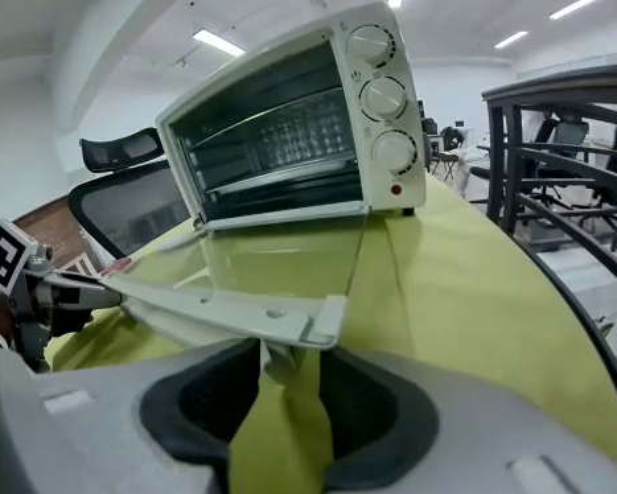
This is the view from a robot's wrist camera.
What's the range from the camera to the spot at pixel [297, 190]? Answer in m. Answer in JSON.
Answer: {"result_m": 0.328}
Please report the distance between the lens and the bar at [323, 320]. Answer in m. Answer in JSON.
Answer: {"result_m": 0.100}
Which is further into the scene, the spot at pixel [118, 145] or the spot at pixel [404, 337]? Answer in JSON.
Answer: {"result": "spot at pixel [118, 145]"}
